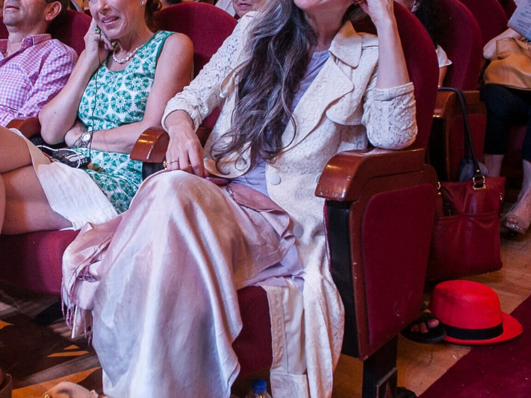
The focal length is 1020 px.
The picture puts the red leather handbag at a depth of 8.6 ft.
The estimate for the length of the red leather handbag is 1.6 ft.
